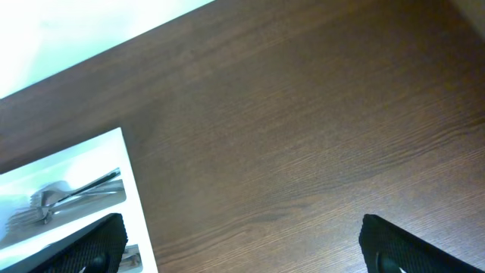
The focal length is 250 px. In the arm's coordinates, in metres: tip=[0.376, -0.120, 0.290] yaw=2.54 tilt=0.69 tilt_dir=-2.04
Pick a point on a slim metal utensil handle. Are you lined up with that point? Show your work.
Slim metal utensil handle: at (100, 179)
Spot straight below the gripper: (262, 207)
Error right in the image ≈ -0.275 m
Error up in the image ≈ 0.043 m
Image right, in the arm's axes = (cos(yaw), sin(yaw)) = (cos(2.54), sin(2.54)) = (-0.824, 0.566)
Image up, in the arm's axes = (-sin(yaw), cos(yaw)) = (-0.566, -0.824)
Move = error right × image right + error up × image up = -0.275 × (-0.824, 0.566) + 0.043 × (-0.566, -0.824) = (0.202, -0.191) m
Target = tip + move = (0.376, -0.120) + (0.202, -0.191) = (0.578, -0.311) m
Distance to move = √(0.202² + (-0.191)²) = 0.278 m
Lined up (within 0.02 m)? 0.278 ≥ 0.02, so no
